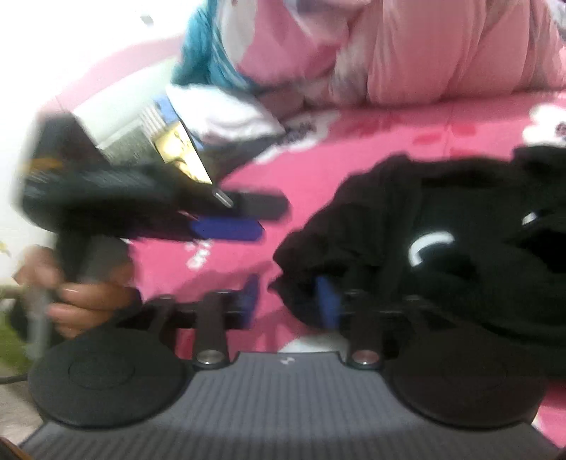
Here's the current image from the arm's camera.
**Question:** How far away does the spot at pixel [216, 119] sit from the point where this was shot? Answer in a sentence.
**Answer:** The distance between the lens and the spot at pixel [216, 119] is 56.2 cm.

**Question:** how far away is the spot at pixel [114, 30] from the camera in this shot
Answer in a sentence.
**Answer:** The distance between the lens and the spot at pixel [114, 30] is 74.5 cm.

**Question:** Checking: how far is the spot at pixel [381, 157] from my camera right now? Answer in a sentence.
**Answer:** Relative to the camera, the spot at pixel [381, 157] sits at a depth of 36.1 cm.

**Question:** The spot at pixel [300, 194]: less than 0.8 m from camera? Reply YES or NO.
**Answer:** YES.

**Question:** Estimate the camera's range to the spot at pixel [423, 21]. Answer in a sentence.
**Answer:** Looking through the camera, the spot at pixel [423, 21] is about 25.4 cm away.

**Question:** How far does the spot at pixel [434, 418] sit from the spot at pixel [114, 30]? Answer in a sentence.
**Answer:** The segment joining the spot at pixel [114, 30] and the spot at pixel [434, 418] has a length of 142.4 cm.

